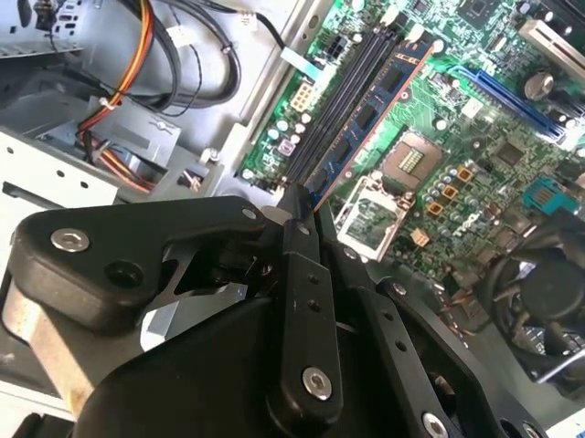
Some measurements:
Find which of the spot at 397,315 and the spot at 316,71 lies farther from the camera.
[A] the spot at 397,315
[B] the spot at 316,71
[B] the spot at 316,71
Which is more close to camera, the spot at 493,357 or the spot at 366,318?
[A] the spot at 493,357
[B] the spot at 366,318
[B] the spot at 366,318
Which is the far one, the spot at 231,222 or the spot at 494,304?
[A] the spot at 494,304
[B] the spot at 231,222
[A] the spot at 494,304
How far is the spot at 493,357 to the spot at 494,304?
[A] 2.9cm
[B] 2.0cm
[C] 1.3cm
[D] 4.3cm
[D] 4.3cm
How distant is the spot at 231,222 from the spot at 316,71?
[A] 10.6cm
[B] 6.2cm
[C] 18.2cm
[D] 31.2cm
[C] 18.2cm
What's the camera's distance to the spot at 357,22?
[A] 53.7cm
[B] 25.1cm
[B] 25.1cm
